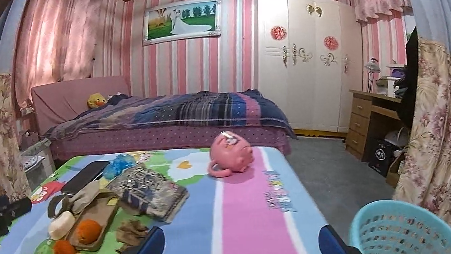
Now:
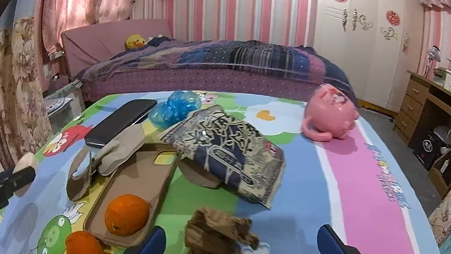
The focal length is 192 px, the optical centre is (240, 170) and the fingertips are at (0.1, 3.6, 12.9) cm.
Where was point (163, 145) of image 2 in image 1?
[112, 193]
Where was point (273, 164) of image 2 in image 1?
[173, 197]
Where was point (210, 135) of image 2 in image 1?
[132, 183]
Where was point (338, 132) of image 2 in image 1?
[235, 167]
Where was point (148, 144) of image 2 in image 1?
[103, 193]
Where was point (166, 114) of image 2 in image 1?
[113, 172]
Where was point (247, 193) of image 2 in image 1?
[151, 213]
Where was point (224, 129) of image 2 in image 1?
[142, 178]
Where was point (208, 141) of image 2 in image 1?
[130, 186]
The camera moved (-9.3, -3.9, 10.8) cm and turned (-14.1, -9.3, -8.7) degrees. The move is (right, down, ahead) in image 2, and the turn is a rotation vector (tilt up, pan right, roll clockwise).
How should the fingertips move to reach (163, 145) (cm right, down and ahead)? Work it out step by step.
Same point in image 1: (112, 193)
Lens distortion: too large to triangulate
Depth by eye ~ 24.2 cm
Right of the camera ~ -10.4 cm
Down from the camera ~ -3.4 cm
From the fingertips = (right, down, depth) - fingertips = (-10.4, -3.4, 24.2) - (0.1, 3.6, 12.9) = (-10.5, -7.0, 11.3) cm
Between the fingers? no
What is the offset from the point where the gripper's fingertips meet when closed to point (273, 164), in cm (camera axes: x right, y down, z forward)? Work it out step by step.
Same point in image 1: (173, 197)
Lens distortion: too large to triangulate
Depth by eye ~ 20.1 cm
Right of the camera = (x - centre x) * depth / focal length = (273 - 240) * 20.1 / 192 = 3.5 cm
Down from the camera = (y - centre y) * depth / focal length = (164 - 170) * 20.1 / 192 = -0.6 cm
From the fingertips = (right, down, depth) - fingertips = (3.5, -0.6, 20.1) - (0.1, 3.6, 12.9) = (3.4, -4.2, 7.2) cm
Between the fingers? no
